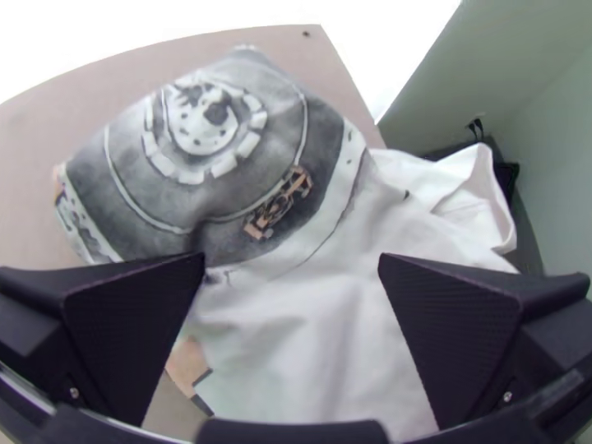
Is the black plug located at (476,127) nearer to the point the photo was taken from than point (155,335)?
no
